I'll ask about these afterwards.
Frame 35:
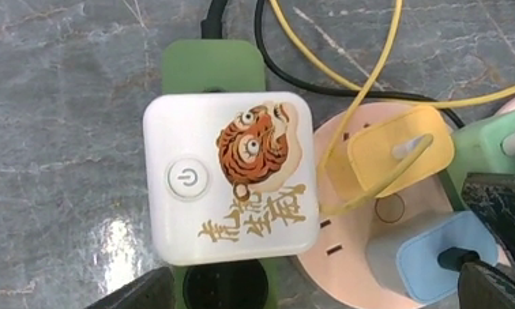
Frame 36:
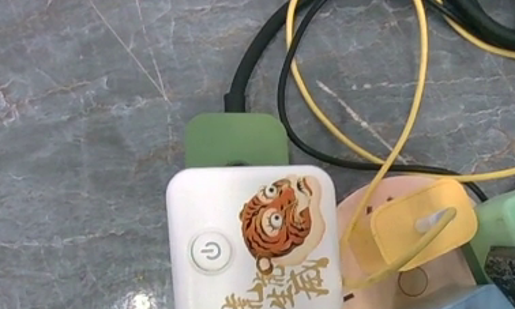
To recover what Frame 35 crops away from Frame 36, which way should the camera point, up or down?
Up
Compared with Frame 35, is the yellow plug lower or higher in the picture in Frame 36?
Lower
